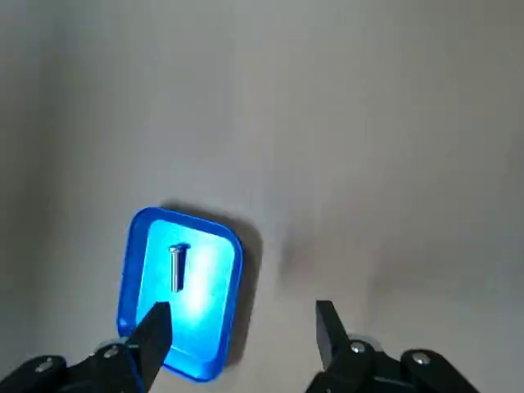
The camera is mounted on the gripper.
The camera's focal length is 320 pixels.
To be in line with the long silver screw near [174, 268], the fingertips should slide 51 mm left.
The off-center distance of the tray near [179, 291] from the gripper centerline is 50 mm left.
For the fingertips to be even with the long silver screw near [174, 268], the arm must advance 59 mm.
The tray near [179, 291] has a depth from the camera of 223 mm.
